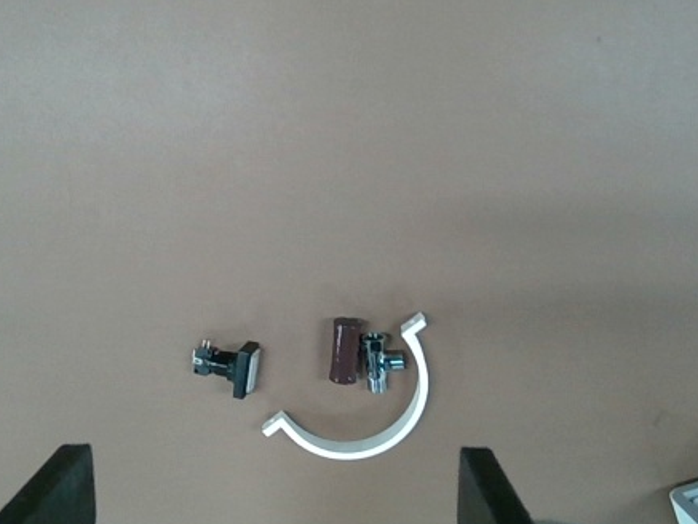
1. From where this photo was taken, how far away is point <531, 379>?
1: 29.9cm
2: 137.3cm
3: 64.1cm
3
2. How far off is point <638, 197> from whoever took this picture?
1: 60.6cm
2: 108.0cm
1
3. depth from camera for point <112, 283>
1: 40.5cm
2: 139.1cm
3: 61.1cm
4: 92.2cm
3
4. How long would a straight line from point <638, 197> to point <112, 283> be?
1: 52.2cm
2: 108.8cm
1
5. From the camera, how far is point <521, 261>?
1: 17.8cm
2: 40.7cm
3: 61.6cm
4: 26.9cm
3
